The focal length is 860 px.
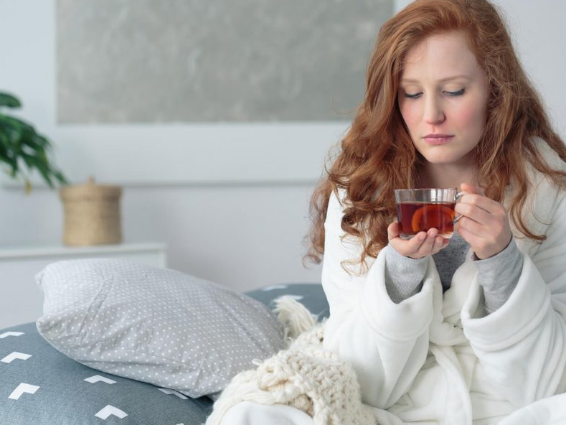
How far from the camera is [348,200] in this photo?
1.66 metres

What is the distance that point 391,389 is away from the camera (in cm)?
146

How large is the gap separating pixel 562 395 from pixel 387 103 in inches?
23.2

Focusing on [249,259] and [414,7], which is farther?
[249,259]

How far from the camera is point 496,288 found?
1374 millimetres

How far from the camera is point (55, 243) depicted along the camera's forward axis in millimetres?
3371

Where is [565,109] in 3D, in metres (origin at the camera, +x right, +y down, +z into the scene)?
(1.22, -0.45, 3.70)

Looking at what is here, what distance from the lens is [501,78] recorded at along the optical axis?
1.54 meters

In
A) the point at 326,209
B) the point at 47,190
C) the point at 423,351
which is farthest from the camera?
the point at 47,190

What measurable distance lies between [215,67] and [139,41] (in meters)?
0.32

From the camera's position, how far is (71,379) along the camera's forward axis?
1.54 m

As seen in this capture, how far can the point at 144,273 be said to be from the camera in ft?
5.90

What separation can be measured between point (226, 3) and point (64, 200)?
1.03 meters

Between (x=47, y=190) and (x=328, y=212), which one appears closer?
(x=328, y=212)

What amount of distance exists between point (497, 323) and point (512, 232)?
195mm

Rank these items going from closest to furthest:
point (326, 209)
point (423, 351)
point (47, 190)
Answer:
point (423, 351) < point (326, 209) < point (47, 190)

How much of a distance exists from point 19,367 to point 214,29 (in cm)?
213

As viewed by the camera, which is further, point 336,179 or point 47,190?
point 47,190

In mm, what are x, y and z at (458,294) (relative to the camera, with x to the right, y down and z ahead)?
(304, 143, 1482)

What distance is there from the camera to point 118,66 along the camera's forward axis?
3.41 metres

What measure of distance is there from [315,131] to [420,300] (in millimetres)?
2194

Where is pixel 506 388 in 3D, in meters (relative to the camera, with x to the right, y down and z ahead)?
(0.37, 0.29, 1.42)

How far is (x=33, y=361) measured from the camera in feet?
5.34
